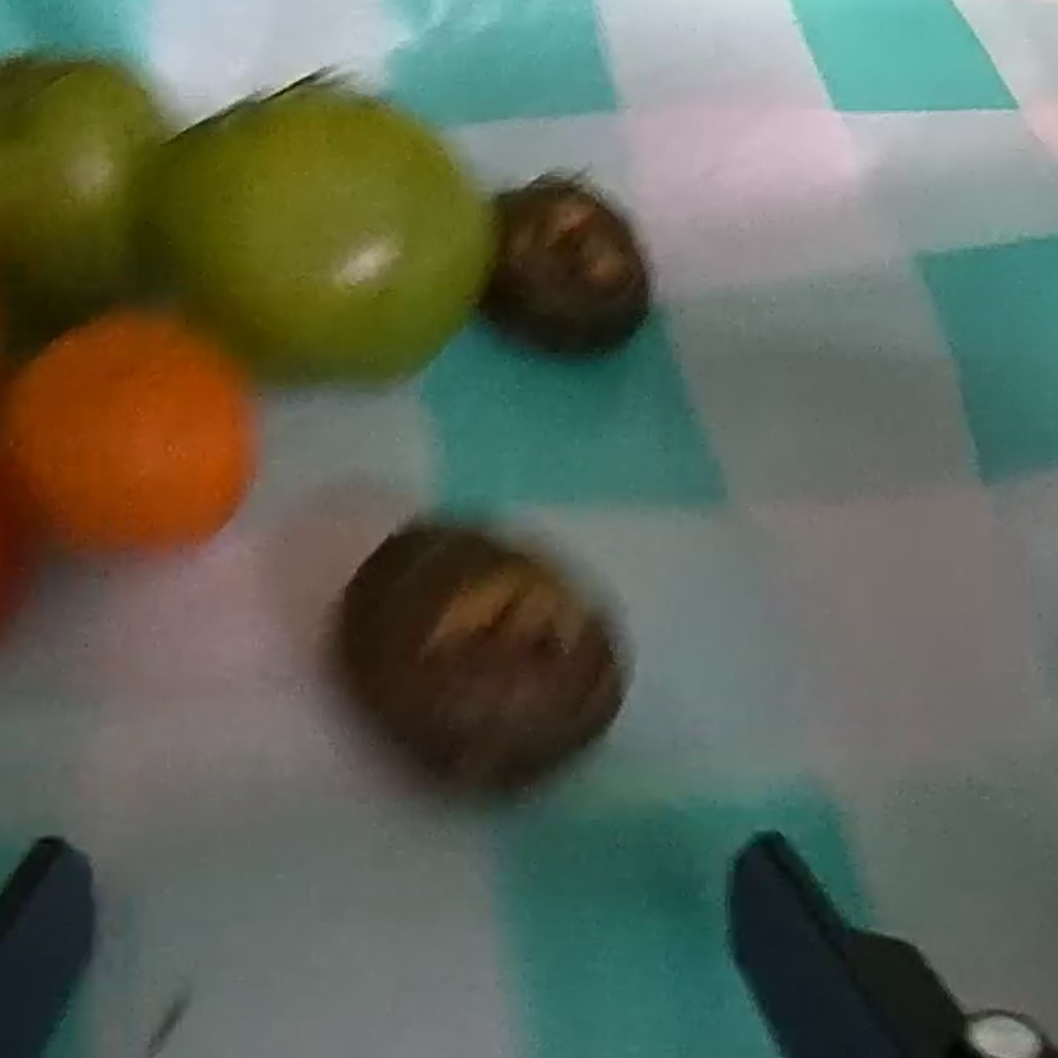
I need the actual distance from the small dark brownish fruit at (464, 643) to the green tomato at (320, 230), not the on-screen one. Reply in plain English.
Roughly 0.071 meters in a straight line.
Please tell me the depth of the green tomato at (320, 230) as seen from the camera. Reply in plain English.
Around 0.141 meters.
Does the orange at (124, 437) measure less than 0.083 meters from side to side?
Yes
Please report the distance between the lens and the orange at (124, 437). Reply in plain English.
It's roughly 0.134 meters from the lens.
